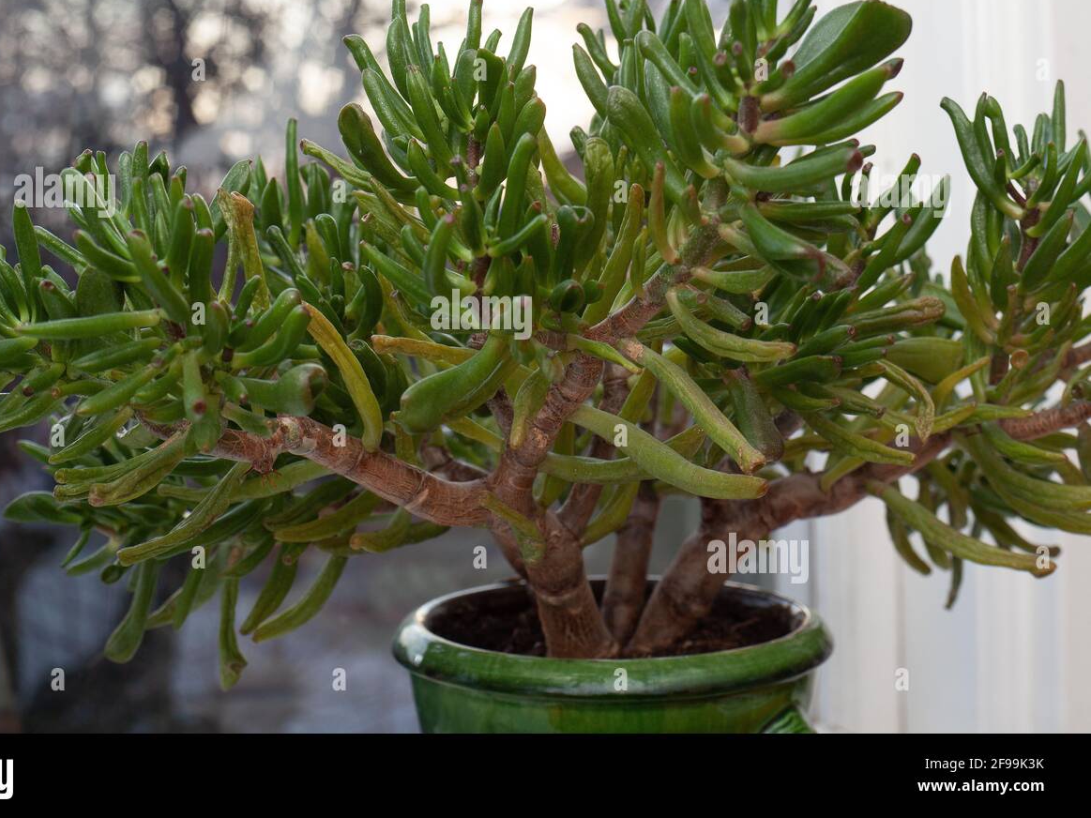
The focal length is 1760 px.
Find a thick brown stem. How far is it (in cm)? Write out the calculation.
Location: (522, 463)
Edge pixels: (549, 650), (699, 229)
Size in pixels = √((699 - 549)² + (650 - 229)²) = 447 px
Real size ≈ 16.7 cm
Distance from the camera = focal length × real size / size in pixels = 1760 × 16.7 / 447 = 65.8 cm
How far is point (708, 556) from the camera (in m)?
0.733
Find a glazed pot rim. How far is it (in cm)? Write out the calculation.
Location: (601, 672)
Edge pixels: (396, 658), (831, 650)
Size in pixels = √((831 - 396)² + (658 - 650)²) = 435 px
Real size ≈ 16.5 cm
Distance from the camera = focal length × real size / size in pixels = 1760 × 16.5 / 435 = 66.8 cm
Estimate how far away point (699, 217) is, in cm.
57.7
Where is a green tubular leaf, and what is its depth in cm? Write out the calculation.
Location: (668, 461)
Edge pixels: (573, 415), (756, 497)
Size in pixels = √((756 - 573)² + (497 - 415)²) = 201 px
Real size ≈ 6.8 cm
Distance from the camera = focal length × real size / size in pixels = 1760 × 6.8 / 201 = 59.5 cm
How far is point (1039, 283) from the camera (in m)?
0.671
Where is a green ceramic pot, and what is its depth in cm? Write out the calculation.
Location: (598, 683)
Edge pixels: (411, 675), (810, 683)
Size in pixels = √((810 - 411)² + (683 - 675)²) = 399 px
Real size ≈ 15.2 cm
Distance from the camera = focal length × real size / size in pixels = 1760 × 15.2 / 399 = 67.0 cm
